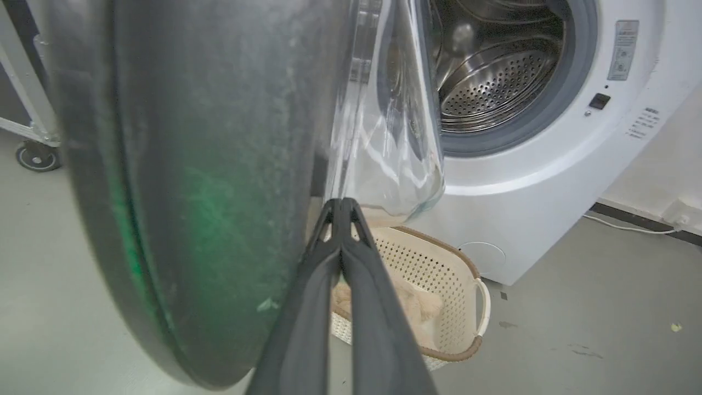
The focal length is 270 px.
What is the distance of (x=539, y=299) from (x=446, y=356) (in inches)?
18.04

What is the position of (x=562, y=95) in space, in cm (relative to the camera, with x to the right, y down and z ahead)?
(33.9, -15.3, 41.0)

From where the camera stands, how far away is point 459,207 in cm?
57.1

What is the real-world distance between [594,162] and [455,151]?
0.224m

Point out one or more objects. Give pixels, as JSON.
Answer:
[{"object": "washing machine door", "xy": [208, 164]}]

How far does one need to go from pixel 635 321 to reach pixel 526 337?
36.3 centimetres

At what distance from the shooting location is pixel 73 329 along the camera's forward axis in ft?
1.577

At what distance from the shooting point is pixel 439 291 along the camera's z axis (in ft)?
2.001

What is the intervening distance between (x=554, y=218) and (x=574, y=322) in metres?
0.345

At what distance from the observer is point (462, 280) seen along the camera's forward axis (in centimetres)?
54.7

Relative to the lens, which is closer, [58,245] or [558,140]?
[558,140]

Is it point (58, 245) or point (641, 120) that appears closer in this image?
point (641, 120)

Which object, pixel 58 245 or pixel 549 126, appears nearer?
pixel 549 126

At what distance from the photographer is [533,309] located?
65.7 cm

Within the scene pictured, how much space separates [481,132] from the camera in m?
0.500

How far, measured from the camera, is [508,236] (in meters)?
0.573

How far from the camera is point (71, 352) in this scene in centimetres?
45.2

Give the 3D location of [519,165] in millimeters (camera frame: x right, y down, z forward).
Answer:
(320, -48, 496)
